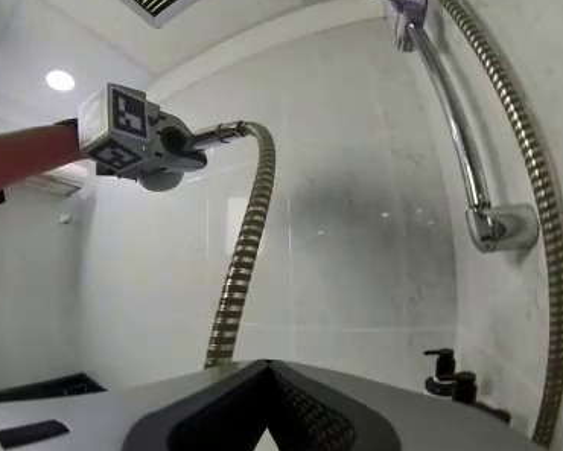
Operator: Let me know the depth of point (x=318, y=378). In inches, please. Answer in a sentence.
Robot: From where the picture was taken, point (x=318, y=378) is about 3.4 inches away.
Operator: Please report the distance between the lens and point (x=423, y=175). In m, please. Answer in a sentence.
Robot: The distance from the camera to point (x=423, y=175) is 0.428 meters.
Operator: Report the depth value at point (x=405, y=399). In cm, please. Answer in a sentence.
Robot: Relative to the camera, point (x=405, y=399) sits at a depth of 6.5 centimeters.
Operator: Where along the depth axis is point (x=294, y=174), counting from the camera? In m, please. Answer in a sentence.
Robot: The distance between the lens and point (x=294, y=174) is 0.538 meters.
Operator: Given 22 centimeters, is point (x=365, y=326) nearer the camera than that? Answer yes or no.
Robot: No.
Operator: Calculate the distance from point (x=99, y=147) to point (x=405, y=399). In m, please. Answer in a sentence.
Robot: Point (x=99, y=147) and point (x=405, y=399) are 0.346 meters apart.
